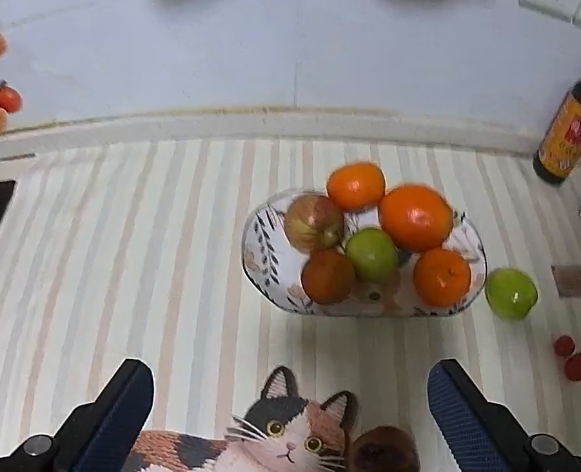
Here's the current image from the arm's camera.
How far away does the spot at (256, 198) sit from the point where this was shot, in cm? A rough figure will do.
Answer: 48 cm
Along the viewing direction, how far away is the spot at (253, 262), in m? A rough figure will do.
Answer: 0.41 m
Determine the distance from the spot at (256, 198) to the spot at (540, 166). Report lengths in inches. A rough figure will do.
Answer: 17 in
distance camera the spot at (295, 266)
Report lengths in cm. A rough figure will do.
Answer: 42 cm
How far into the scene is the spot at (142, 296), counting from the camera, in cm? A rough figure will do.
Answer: 41 cm
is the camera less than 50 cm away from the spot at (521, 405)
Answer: yes
